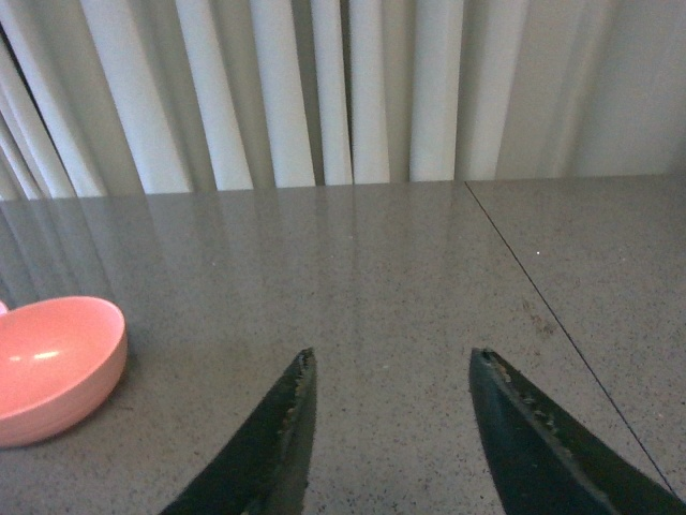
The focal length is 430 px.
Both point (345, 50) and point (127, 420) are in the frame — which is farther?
point (345, 50)

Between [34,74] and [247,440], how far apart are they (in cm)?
75.1

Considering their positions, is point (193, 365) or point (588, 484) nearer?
point (588, 484)

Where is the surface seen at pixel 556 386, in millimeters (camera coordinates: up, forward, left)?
(-98, 335, -169)

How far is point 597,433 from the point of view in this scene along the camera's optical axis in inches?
11.70

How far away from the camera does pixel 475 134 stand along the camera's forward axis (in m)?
0.68

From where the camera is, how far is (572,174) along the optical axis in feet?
2.47

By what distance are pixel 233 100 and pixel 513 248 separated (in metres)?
0.47

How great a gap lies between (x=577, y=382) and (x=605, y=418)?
35 millimetres

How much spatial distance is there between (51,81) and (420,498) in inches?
28.53

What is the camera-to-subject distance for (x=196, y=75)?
623 mm

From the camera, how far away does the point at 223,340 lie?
1.303ft

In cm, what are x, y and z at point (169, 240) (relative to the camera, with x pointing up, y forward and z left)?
(2.9, 57.4, 23.4)

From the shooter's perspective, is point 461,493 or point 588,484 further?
point 461,493

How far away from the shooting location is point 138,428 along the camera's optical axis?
31.5 centimetres

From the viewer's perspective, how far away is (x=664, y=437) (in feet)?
0.96

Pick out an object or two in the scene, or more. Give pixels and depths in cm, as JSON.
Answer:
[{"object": "bowl", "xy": [49, 369], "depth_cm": 36.5}]

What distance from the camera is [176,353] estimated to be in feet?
1.26
